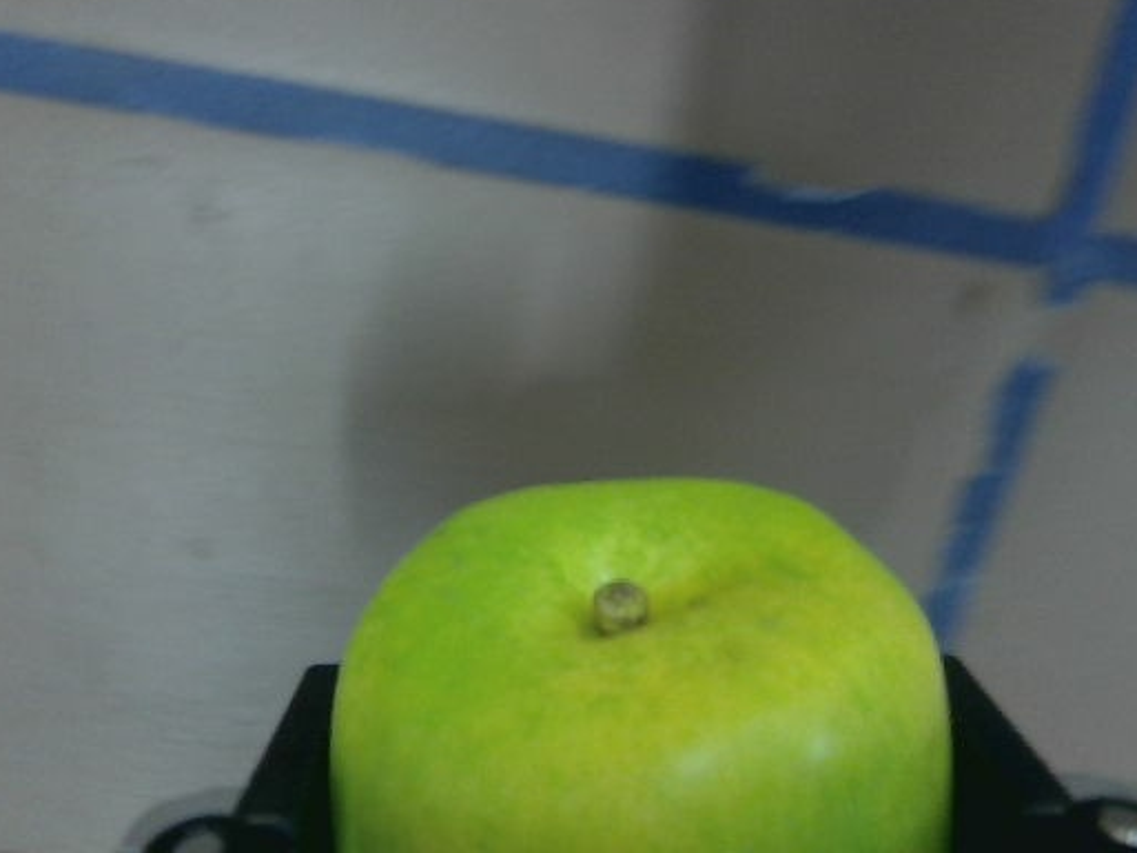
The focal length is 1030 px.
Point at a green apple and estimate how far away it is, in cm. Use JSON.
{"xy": [617, 665], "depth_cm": 12.8}
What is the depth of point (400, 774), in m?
0.12
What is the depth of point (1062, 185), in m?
0.20
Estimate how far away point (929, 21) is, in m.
0.19
